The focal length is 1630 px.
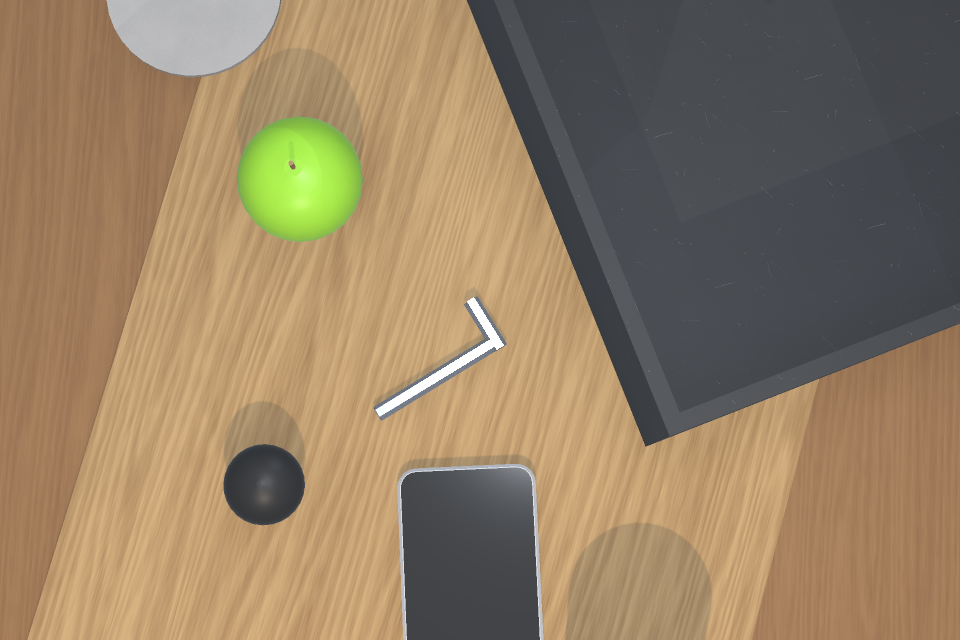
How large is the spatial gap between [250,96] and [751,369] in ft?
1.04

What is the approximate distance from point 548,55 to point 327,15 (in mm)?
126

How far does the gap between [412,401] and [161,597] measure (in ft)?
0.56

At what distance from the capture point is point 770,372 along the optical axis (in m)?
0.89

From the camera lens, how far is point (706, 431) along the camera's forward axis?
2.904 feet

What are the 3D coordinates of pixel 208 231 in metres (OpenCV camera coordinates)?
(-0.150, -0.049, 0.900)

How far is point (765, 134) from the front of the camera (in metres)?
0.90

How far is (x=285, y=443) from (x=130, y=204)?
0.523ft

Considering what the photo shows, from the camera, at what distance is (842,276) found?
0.89 m

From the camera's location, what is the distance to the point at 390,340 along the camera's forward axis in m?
0.89

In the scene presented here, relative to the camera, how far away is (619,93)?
2.968ft

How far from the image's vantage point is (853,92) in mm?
904

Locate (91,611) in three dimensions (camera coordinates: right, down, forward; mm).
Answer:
(-209, 157, 876)

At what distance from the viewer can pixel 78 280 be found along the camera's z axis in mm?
900
